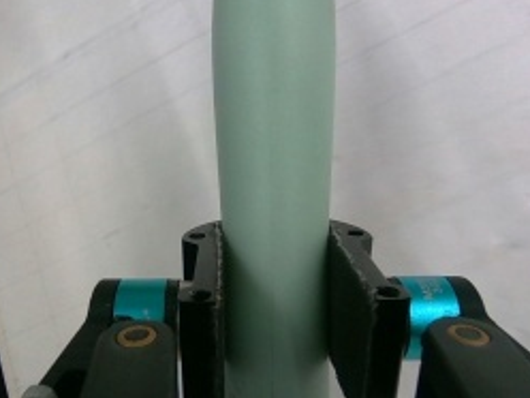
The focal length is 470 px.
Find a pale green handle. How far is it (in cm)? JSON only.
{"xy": [272, 26], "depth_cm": 8.2}
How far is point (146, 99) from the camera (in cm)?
18.0
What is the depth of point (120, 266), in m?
0.17
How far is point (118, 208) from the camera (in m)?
0.17
